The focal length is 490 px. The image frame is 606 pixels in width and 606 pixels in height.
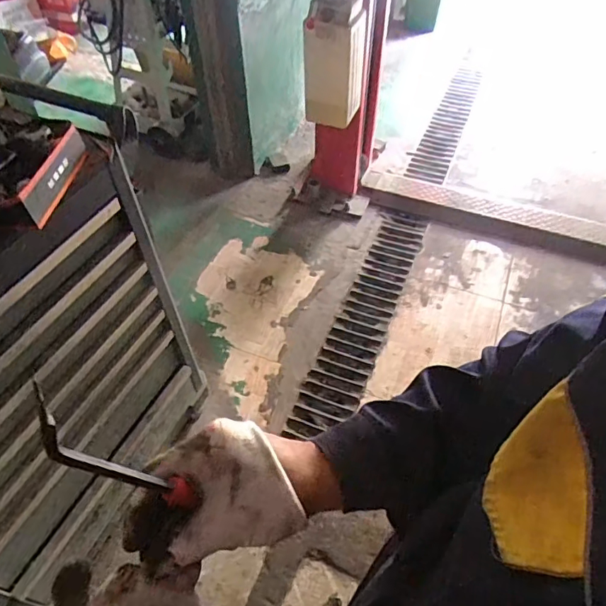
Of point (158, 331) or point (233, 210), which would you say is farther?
point (233, 210)

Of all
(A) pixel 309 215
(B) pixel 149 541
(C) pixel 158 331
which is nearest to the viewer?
(B) pixel 149 541

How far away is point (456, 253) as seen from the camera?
2.151m

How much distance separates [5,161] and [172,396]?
2.553 feet

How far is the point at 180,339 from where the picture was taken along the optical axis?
129.2cm

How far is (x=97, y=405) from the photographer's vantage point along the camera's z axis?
3.618 feet

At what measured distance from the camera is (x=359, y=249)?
2.235m

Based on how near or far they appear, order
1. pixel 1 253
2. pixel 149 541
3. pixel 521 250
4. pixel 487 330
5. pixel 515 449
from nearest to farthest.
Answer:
pixel 515 449 < pixel 149 541 < pixel 1 253 < pixel 487 330 < pixel 521 250

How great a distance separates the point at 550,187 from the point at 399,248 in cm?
76.5

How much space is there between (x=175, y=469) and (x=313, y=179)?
2.242m

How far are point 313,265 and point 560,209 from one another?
3.914 ft

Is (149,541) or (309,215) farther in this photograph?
(309,215)

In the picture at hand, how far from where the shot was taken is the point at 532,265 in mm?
2081

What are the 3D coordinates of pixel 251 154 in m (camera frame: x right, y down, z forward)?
(-0.273, -0.792, 2.603)

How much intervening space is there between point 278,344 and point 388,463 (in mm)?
1533

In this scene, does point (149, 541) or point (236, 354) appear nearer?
point (149, 541)

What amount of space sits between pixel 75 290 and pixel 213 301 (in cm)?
112.8

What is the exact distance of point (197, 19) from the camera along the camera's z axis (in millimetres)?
2137

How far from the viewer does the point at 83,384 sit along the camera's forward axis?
3.434 ft

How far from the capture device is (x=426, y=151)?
2422 millimetres

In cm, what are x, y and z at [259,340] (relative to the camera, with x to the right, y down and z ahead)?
(-16.9, 14.8, 189.8)

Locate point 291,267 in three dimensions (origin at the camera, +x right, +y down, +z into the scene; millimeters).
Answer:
(-51, -159, 2162)

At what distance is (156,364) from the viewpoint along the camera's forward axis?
4.093 ft
